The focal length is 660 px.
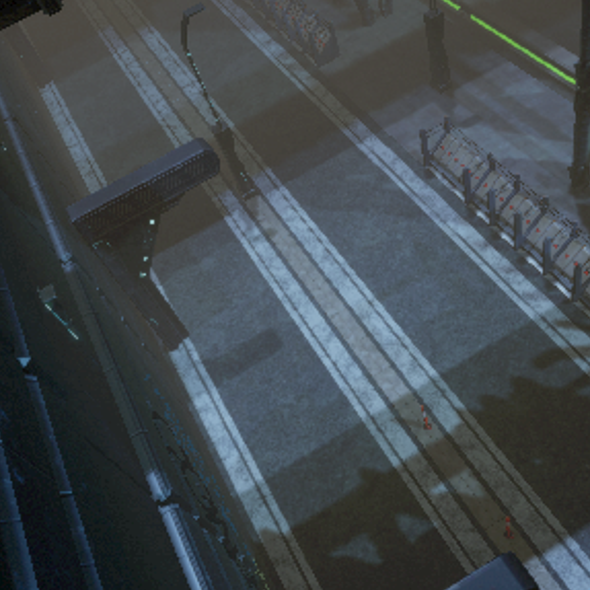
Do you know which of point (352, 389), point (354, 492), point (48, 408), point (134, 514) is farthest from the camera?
point (352, 389)

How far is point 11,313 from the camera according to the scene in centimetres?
752

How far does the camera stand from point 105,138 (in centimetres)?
2792

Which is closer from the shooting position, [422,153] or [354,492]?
[354,492]

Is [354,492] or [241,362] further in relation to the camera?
[241,362]

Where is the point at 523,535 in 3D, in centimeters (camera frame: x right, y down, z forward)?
(481, 505, 1279)

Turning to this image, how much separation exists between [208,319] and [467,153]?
29.8 ft

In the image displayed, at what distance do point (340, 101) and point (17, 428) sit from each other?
70.1 ft

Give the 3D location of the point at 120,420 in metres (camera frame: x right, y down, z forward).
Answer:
(-2.56, 1.92, 9.88)

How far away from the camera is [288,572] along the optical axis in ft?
45.3

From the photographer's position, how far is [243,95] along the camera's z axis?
2712 centimetres

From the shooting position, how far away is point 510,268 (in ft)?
58.1

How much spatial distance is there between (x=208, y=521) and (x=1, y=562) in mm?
6577

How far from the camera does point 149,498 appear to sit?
8698 mm

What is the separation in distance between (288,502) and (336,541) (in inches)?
62.5

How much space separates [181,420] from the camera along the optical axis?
13826 mm

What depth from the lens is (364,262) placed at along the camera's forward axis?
766 inches

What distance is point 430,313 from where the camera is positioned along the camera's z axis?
1748cm

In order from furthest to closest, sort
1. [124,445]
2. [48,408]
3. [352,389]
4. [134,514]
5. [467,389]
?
[352,389]
[467,389]
[124,445]
[134,514]
[48,408]

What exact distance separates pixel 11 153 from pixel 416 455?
1095cm

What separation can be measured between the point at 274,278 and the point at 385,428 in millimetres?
6451

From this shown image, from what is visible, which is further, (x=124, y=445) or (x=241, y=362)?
(x=241, y=362)

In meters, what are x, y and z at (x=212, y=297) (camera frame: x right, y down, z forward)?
(-2.38, 0.22, 20.34)
